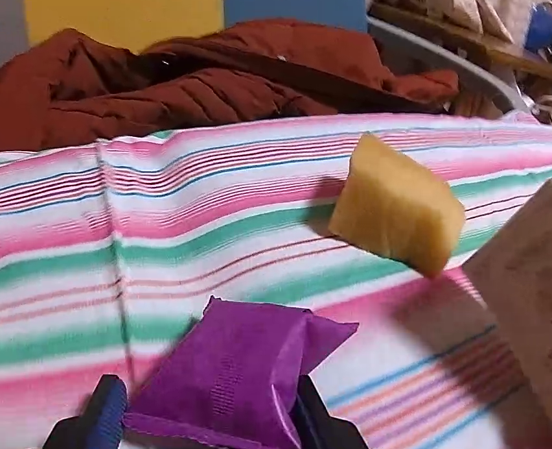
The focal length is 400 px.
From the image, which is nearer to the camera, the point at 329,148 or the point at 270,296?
the point at 270,296

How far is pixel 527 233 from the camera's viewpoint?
122mm

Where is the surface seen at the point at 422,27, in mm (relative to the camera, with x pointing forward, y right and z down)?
(963, 424, -549)

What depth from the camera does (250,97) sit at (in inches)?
15.46

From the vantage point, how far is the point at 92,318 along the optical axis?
5.59 inches

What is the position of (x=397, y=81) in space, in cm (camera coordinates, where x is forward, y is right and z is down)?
(47.3, 16.0, -18.4)

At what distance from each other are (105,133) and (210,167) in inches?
5.87

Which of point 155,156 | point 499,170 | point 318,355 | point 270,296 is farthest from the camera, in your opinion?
point 499,170

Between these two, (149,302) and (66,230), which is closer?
(149,302)

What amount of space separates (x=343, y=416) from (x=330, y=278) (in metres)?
0.066

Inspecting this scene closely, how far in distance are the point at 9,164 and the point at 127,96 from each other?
0.143 meters

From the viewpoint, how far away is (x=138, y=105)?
33.5cm

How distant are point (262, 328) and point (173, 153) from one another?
0.587ft

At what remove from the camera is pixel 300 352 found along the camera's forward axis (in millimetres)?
107

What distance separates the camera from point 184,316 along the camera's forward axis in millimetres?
153

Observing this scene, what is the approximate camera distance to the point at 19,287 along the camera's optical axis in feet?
0.485

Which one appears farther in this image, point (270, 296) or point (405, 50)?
point (405, 50)

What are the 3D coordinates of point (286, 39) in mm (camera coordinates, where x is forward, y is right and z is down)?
(428, 19, -214)

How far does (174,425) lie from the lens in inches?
3.67

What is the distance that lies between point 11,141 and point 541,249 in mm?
393

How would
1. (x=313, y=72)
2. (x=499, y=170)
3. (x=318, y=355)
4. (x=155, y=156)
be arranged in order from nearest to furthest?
(x=318, y=355) < (x=155, y=156) < (x=499, y=170) < (x=313, y=72)

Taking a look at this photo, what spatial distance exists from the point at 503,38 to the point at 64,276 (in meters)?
1.489

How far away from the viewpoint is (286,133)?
289 millimetres
